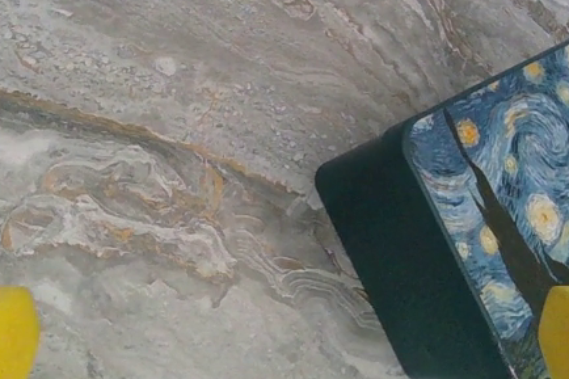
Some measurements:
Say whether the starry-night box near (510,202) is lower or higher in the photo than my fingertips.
Higher
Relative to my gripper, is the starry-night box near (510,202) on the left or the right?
Right
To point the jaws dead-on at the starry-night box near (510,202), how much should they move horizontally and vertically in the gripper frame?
10.0 cm right, 5.9 cm down
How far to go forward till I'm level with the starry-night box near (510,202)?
12.4 cm
